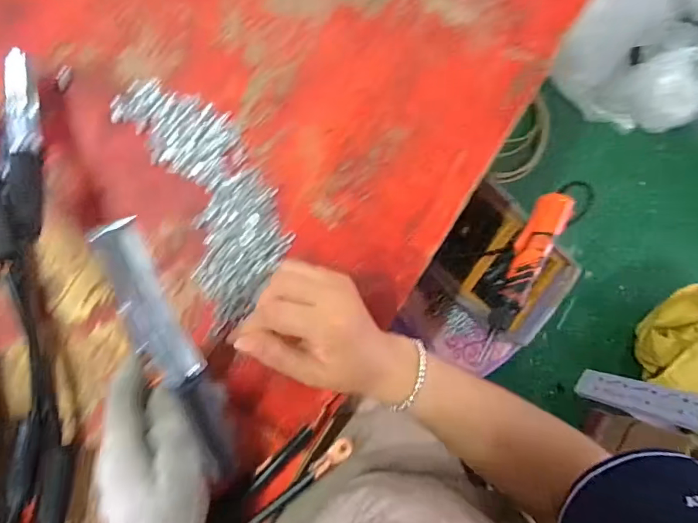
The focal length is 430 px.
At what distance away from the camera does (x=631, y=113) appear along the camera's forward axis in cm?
149.1

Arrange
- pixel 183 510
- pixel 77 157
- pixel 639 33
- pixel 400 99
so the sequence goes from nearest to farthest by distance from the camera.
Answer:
pixel 183 510, pixel 77 157, pixel 400 99, pixel 639 33

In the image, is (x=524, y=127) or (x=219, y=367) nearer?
(x=219, y=367)

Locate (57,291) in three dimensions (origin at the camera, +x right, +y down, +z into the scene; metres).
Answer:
(-0.230, 0.023, 0.316)

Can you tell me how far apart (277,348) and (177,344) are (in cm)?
7.1

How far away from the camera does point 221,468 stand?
331 millimetres

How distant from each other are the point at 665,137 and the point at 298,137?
5.450 feet

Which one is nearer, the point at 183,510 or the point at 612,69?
the point at 183,510

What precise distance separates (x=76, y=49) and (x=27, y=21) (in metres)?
0.04

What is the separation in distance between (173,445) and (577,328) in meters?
1.47

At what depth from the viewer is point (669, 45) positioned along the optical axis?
1.35m

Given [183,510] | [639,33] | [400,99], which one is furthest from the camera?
[639,33]

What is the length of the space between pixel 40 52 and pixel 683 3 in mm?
1544

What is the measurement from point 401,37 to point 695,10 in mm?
1325

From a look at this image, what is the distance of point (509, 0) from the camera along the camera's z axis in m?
0.44

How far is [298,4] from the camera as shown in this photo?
0.38 m

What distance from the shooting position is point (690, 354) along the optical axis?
1311 mm

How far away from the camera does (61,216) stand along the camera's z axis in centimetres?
31.9

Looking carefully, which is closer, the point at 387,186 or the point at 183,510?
the point at 183,510

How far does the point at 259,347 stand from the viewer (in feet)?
0.86

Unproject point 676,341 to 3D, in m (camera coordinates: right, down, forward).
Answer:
(0.890, 0.221, 1.317)

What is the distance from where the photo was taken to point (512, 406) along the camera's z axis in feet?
1.17

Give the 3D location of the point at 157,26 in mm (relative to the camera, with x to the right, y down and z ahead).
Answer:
(-164, -201, 352)
